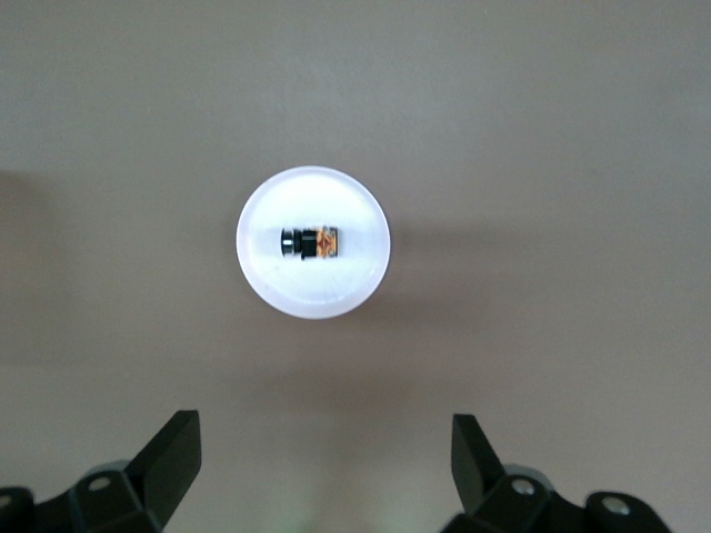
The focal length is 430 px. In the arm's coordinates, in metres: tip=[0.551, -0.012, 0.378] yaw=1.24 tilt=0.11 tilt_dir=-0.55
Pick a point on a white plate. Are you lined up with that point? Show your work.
White plate: at (304, 197)
Going straight down, the gripper lands at: (353, 249)
Gap right in the picture ~ -0.057 m
Gap up in the picture ~ 0.065 m
Picture right, in the arm's axes = (cos(yaw), sin(yaw)) = (cos(1.24), sin(1.24)) = (0.325, 0.946)
Picture up, in the arm's axes = (-sin(yaw), cos(yaw)) = (-0.946, 0.325)
Move = gap right * picture right + gap up * picture up = -0.057 * (0.325, 0.946) + 0.065 * (-0.946, 0.325) = (-0.080, -0.033) m
New position = tip + move = (0.551, -0.012) + (-0.080, -0.033) = (0.471, -0.045) m
Distance to move = sqrt((-0.080)**2 + (-0.033)**2) = 0.087 m
Lined up (within 0.02 m)? 0.087 >= 0.02, so no
